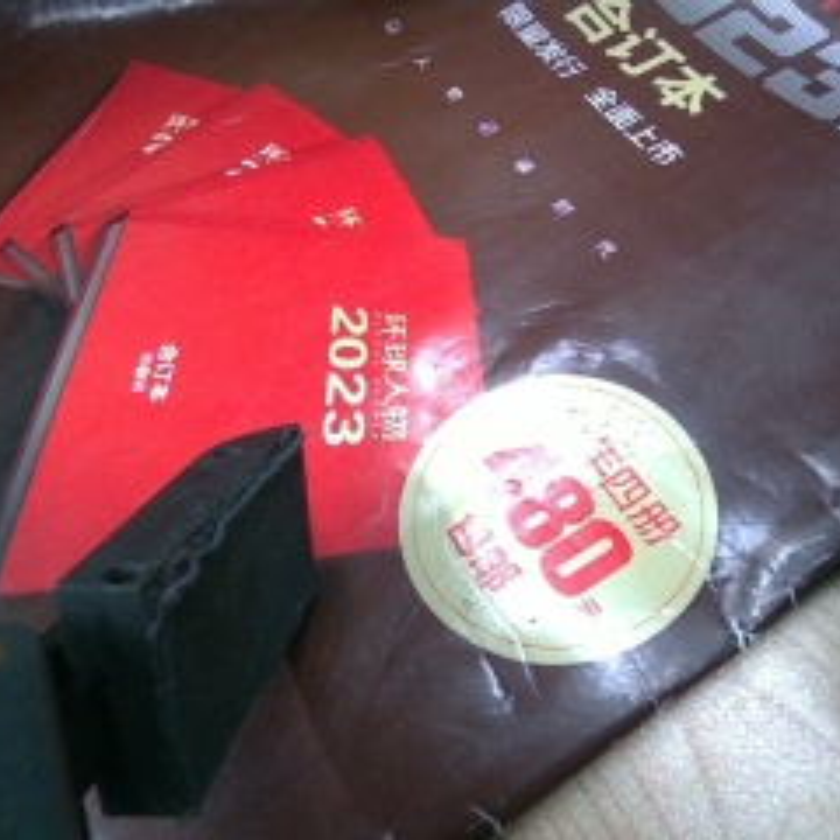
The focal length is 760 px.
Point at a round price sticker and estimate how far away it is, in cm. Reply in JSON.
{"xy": [558, 495], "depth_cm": 10.5}
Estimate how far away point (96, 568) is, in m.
0.060
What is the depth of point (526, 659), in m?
0.095
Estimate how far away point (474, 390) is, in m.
0.115
